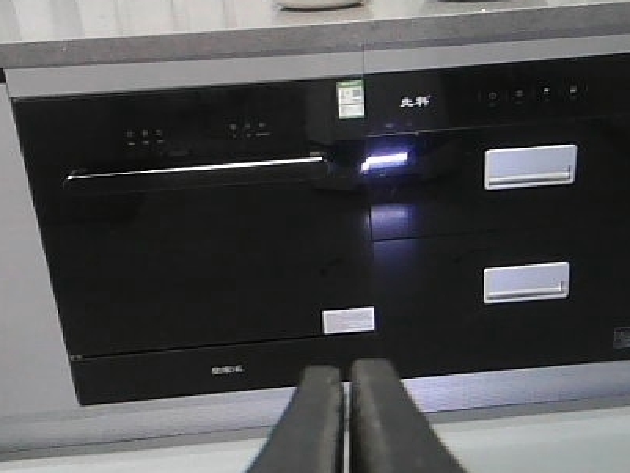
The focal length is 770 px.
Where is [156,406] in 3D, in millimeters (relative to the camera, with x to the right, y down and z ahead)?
(-315, 338, 1576)

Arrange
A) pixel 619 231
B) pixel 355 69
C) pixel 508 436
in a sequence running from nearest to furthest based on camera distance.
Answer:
pixel 355 69, pixel 619 231, pixel 508 436

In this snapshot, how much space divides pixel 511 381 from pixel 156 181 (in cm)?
81.2

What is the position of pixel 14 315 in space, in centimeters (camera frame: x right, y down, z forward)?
(-55.0, 14.4, 146.5)

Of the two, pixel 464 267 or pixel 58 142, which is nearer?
pixel 58 142

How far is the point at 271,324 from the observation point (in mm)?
1499

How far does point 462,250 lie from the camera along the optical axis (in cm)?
145.4

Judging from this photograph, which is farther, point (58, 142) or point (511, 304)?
point (511, 304)

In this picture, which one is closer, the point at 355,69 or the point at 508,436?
the point at 355,69

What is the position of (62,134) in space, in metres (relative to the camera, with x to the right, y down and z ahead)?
(-0.425, -0.172, 1.328)

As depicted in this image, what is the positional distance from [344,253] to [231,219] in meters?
0.218

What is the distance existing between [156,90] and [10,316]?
0.515m

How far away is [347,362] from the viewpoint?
1.547 m

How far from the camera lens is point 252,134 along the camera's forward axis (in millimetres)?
1346

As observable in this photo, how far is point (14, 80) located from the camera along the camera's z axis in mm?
1289

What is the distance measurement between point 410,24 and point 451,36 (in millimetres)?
73

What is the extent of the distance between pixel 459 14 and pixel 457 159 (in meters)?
0.254

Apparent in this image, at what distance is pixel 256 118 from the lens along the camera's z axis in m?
1.334

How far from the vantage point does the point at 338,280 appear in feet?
4.818

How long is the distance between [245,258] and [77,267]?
30.0 cm

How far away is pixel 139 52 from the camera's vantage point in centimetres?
127.9

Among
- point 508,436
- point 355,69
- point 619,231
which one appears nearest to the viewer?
point 355,69

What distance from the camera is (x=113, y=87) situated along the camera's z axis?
1.301m
